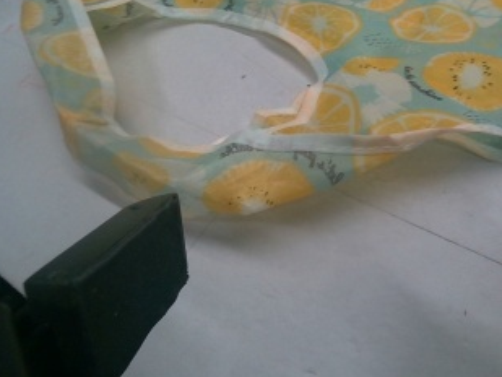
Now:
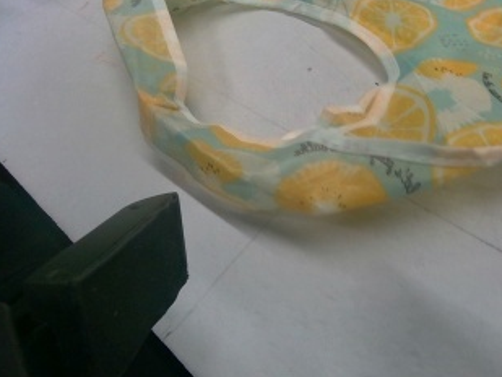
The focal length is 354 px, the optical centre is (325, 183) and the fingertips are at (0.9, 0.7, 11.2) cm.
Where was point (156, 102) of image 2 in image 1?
[78, 118]
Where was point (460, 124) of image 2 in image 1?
[383, 115]
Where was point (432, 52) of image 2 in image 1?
[358, 51]
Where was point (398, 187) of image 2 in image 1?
[322, 179]
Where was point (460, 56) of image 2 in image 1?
[383, 53]
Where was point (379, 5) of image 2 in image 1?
[305, 10]
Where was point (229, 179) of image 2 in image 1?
[156, 187]
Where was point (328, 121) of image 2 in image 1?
[259, 123]
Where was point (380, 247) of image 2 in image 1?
[317, 241]
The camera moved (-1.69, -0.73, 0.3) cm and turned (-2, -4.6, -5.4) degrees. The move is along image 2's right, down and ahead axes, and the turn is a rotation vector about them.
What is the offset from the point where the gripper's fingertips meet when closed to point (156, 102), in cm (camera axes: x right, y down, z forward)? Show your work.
In image 1: (78, 118)
Lens distortion: small
Without the rotation = (78, 118) rotated by (2, 4.6, 5.4) degrees = (124, 88)
Disparity in x = 124 - 156 = -32 px
Pixels from centre = 124 - 325 = -201 px
Depth = (focal length * move right - pixels from centre * move ahead) / disparity = (354 * (-1.69) - (-201) * 0.3) / (-32) = (-598.26 - (-60.3)) / (-32) = -537.96 / (-32) = 16.8 cm
Right of the camera = (x - centre x) * depth / focal length = (156 - 325) * 16.8 / 354 = -8.0 cm
Down from the camera = (y - centre y) * depth / focal length = (102 - 183) * 16.8 / 354 = -3.8 cm
From the fingertips = (right, down, depth) - fingertips = (-8.0, -3.8, 16.8) - (0.9, 0.7, 11.2) = (-8.9, -4.5, 5.6) cm
Between the fingers? no
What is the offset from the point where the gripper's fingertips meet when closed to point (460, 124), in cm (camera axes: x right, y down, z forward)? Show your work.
In image 1: (383, 115)
Lens distortion: small
Without the rotation = (383, 115) rotated by (2, 4.6, 5.4) degrees = (420, 108)
Disparity in x = 420 - 460 = -40 px
Pixels from centre = 420 - 325 = 95 px
Depth = (focal length * move right - pixels from centre * move ahead) / disparity = (354 * (-1.69) - 95 * 0.3) / (-40) = (-598.26 - 28.5) / (-40) = -626.76 / (-40) = 15.7 cm
Right of the camera = (x - centre x) * depth / focal length = (460 - 325) * 15.7 / 354 = 6.0 cm
Down from the camera = (y - centre y) * depth / focal length = (124 - 183) * 15.7 / 354 = -2.6 cm
From the fingertips = (right, down, depth) - fingertips = (6.0, -2.6, 15.7) - (0.9, 0.7, 11.2) = (5.1, -3.3, 4.5) cm
Between the fingers? no
